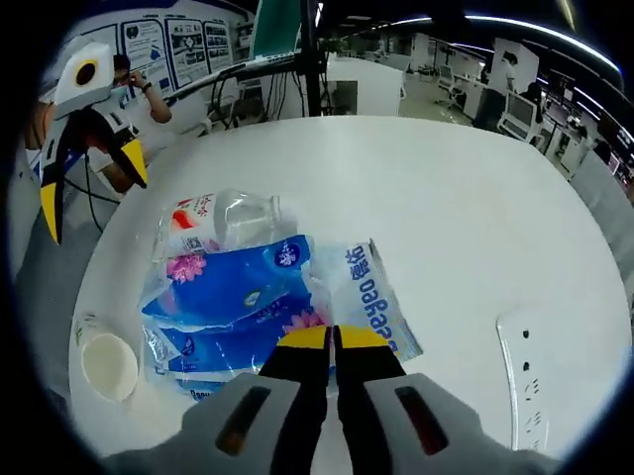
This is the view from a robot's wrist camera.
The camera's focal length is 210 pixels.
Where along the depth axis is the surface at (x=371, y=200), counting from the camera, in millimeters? 230 millimeters.
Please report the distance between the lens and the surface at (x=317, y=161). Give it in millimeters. 286 millimeters.
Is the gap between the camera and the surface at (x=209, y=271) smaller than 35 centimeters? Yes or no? Yes.
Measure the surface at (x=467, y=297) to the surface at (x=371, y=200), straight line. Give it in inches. 5.7 inches.
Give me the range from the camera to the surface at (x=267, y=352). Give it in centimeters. 11.6 centimeters.
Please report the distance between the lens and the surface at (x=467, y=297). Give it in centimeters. 14.9 centimeters.
